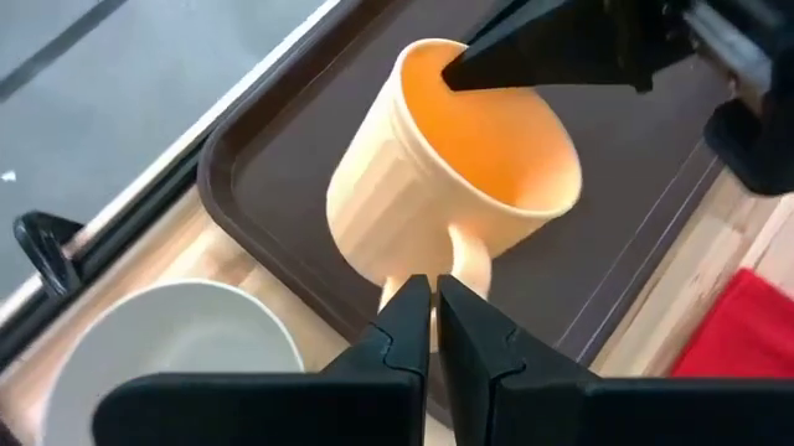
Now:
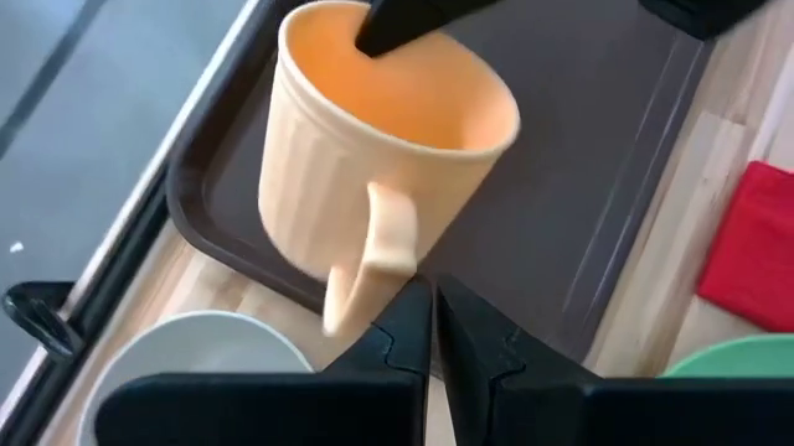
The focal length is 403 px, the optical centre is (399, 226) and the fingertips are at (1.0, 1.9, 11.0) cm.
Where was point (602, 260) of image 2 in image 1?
[589, 328]
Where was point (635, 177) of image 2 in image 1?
[634, 260]
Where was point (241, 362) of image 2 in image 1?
[228, 337]
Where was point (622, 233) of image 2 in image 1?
[612, 307]
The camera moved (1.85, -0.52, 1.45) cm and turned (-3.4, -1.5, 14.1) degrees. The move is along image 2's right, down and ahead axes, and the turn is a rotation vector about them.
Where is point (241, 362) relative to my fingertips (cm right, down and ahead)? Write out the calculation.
Match in image 1: (228, 337)
Lens distortion: small
With the camera's turn undone = (228, 337) rotated by (3.4, 1.5, -14.1) degrees = (271, 347)
Shift in x = 271 - 241 = 30 px
Pixels from centre = 271 - 399 = -128 px
Depth = (focal length * move right - pixels from centre * move ahead) / shift = (403 * 1.85 - (-128) * 1.45) / 30 = (745.55 - (-185.6)) / 30 = 931.15 / 30 = 31.0 cm
Right of the camera = (x - centre x) * depth / focal length = (241 - 399) * 31.0 / 403 = -12.2 cm
Down from the camera = (y - centre y) * depth / focal length = (362 - 226) * 31.0 / 403 = 10.5 cm
Offset = (right, down, depth) - fingertips = (-12.2, 10.5, 31.0) - (1.0, 1.9, 11.0) = (-13.2, 8.6, 20.0) cm
If I closed now, would that point be between the fingertips? no
